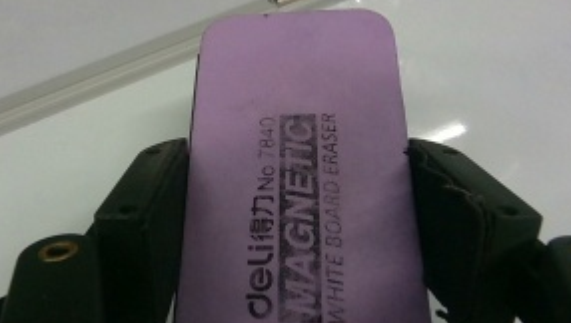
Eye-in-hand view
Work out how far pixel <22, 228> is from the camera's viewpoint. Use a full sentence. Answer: Pixel <22, 228> lies at roughly 14 centimeters from the camera.
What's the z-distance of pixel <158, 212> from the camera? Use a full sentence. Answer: The z-distance from the camera to pixel <158, 212> is 7 centimeters.
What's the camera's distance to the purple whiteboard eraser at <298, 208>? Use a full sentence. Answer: The camera sees the purple whiteboard eraser at <298, 208> at a depth of 9 centimeters.
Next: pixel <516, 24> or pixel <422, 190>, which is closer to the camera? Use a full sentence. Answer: Of the two, pixel <516, 24> and pixel <422, 190>, the one nearest the camera is pixel <422, 190>.
